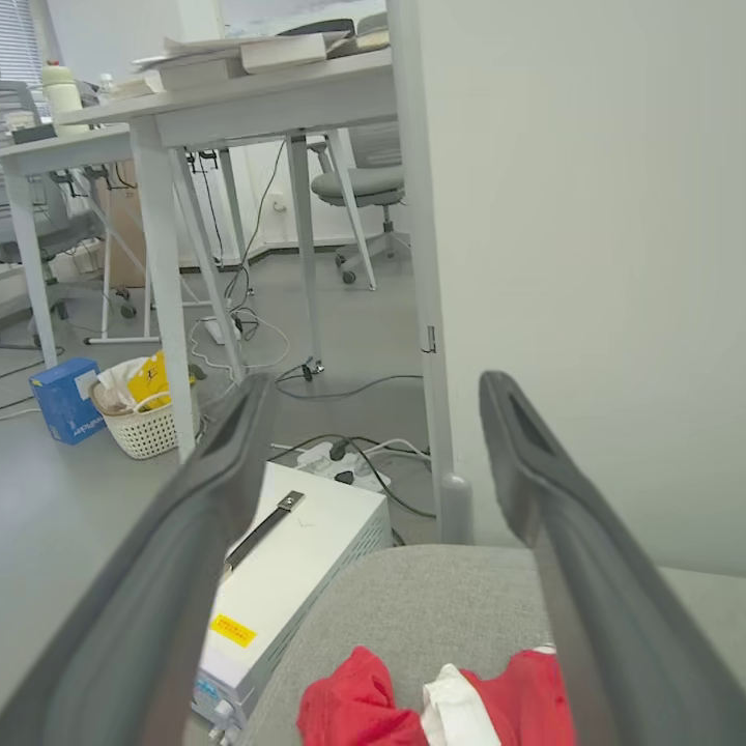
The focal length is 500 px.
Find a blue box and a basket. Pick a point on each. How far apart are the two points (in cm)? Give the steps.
Blue box: at (60, 386), depth ≈ 136.5 cm
Basket: at (143, 431), depth ≈ 127.1 cm
Gap across the image ≈ 28.9 cm
Depth gap = 136.5 − 127.1 = 9.4 cm
Total distance = √(gap across the image² + depth gap²) = √(28.9² + 9.4²) = 30.4 cm
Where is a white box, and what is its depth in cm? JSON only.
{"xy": [332, 532], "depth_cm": 71.7}
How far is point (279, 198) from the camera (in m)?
3.17
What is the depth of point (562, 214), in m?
0.48
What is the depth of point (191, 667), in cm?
6.4
